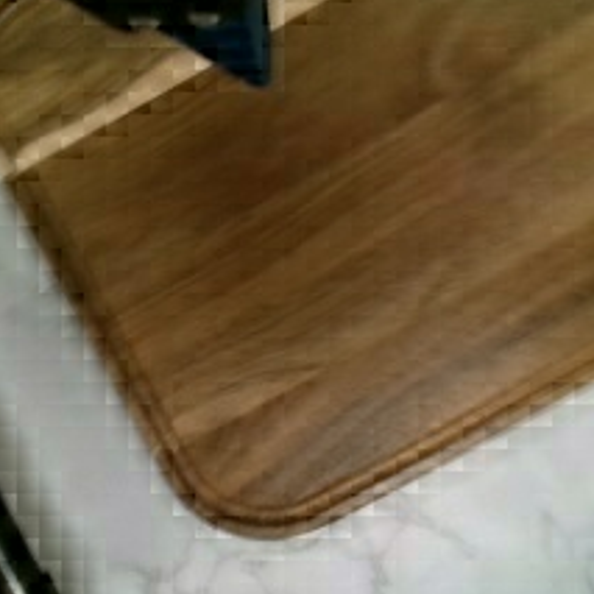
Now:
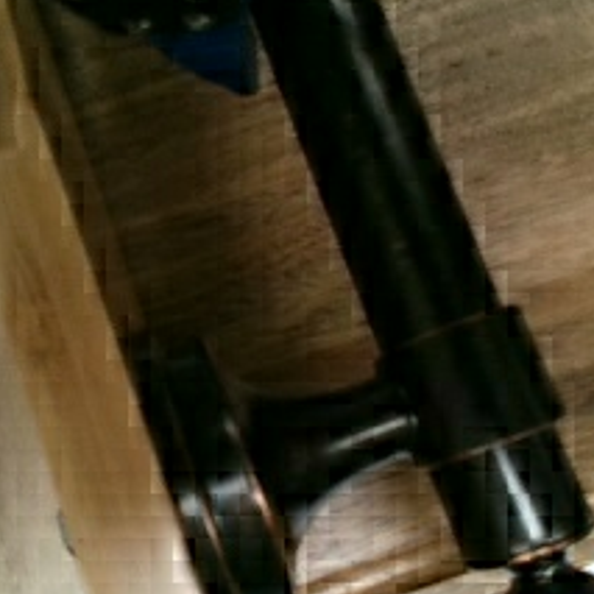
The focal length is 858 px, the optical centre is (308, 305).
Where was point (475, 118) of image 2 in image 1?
[497, 169]
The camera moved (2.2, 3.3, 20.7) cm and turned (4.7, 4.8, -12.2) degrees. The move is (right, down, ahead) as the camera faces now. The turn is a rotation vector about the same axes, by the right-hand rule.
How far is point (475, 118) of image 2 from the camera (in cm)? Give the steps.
In image 1: (497, 169)
Lens distortion: small
Corrected for the turn = (497, 169) rotated by (-4.7, -4.8, 12.2) degrees = (439, 276)
Disparity in y = 276 − 118 = 158 px
Pixels from centre = 276 − 305 = -29 px
Depth = (focal length × move down − pixels from centre × move ahead) / disparity = (858 × 3.3 − (-29) × 20.7) / 158 = (2831.4 − (-600.3)) / 158 = 3431.7 / 158 = 21.7 cm
